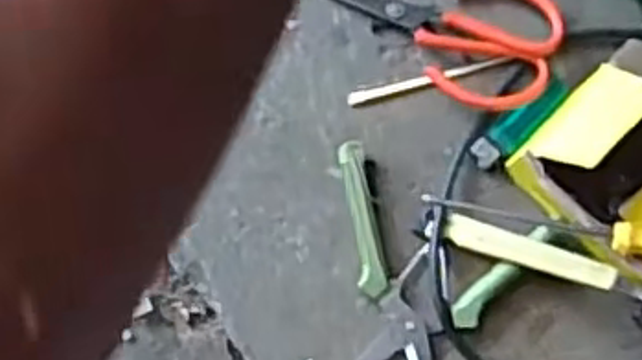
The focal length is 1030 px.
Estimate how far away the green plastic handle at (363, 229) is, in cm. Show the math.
Edges: (351, 140), (376, 299)
Actual size ~ 10.4 cm
Apparent size = sqrt((376 - 351)**2 + (299 - 140)**2) = 161 px
Distance from the camera = focal length * actual size / apparent size = 1030 * 10.4 / 161 = 66.5 cm
